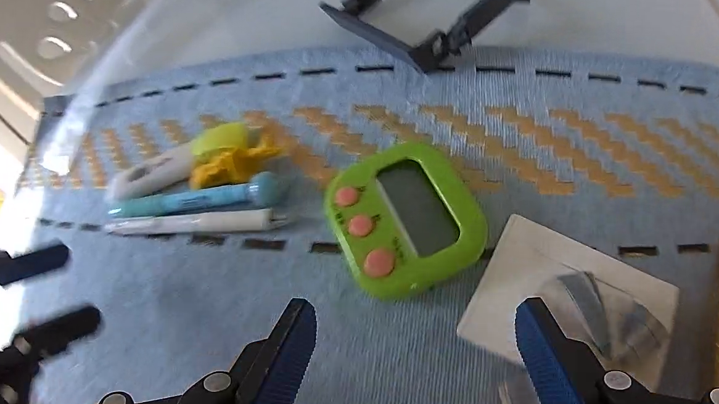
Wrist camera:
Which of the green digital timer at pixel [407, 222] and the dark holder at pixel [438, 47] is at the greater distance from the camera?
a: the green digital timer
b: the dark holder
b
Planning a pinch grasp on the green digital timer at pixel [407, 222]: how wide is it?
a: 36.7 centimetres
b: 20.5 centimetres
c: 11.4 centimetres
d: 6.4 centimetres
d
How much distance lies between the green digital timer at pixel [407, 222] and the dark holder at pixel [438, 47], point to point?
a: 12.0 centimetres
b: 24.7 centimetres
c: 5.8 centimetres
a
